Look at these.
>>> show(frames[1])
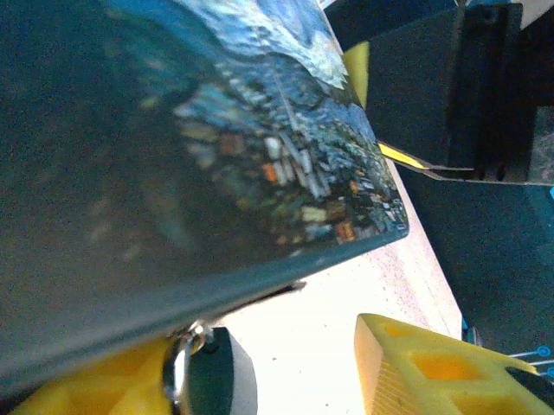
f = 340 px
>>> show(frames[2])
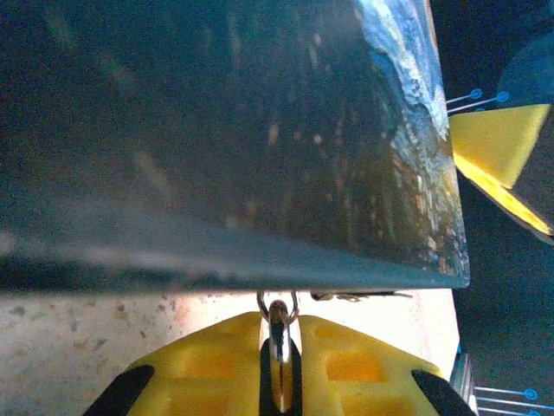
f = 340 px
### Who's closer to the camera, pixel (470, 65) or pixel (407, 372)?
Pixel (407, 372)

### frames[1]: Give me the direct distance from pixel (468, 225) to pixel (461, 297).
Roughly 136 millimeters

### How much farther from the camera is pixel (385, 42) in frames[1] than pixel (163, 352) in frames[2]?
59 millimeters

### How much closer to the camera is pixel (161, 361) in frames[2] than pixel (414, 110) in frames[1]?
63 millimeters

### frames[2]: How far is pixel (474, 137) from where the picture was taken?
Roughly 148 millimeters

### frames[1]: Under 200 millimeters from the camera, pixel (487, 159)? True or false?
True

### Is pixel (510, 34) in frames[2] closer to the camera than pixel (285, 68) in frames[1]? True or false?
False

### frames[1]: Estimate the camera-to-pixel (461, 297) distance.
Roughly 628 millimeters

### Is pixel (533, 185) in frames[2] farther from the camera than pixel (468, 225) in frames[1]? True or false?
False

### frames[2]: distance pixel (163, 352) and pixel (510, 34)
Roughly 759 millimeters

